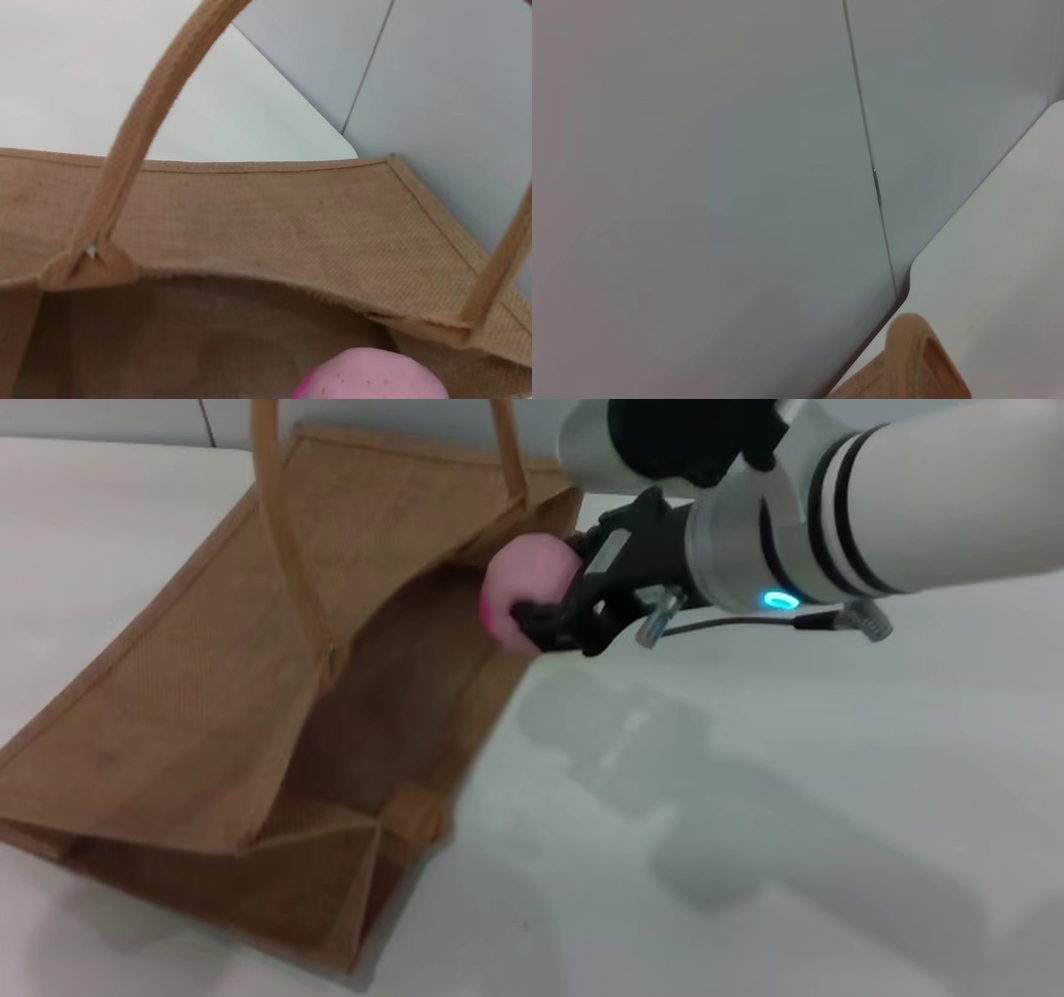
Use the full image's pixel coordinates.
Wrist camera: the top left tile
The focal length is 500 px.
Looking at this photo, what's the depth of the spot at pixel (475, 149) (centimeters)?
Estimated at 41.0 cm.

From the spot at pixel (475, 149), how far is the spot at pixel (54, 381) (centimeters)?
roughly 34.4 cm

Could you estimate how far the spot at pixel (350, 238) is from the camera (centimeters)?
The depth is 39.5 cm.

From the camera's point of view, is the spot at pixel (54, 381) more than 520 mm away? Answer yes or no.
No.

